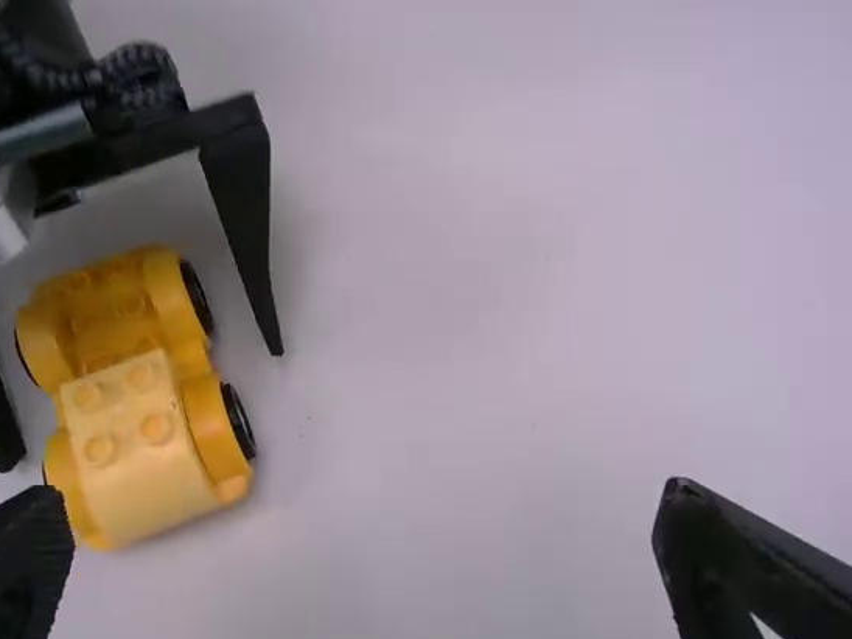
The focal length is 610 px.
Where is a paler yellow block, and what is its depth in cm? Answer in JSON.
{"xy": [153, 445], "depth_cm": 17.3}
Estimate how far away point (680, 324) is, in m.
0.229
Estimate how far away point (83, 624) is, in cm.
18.7
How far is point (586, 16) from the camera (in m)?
0.294
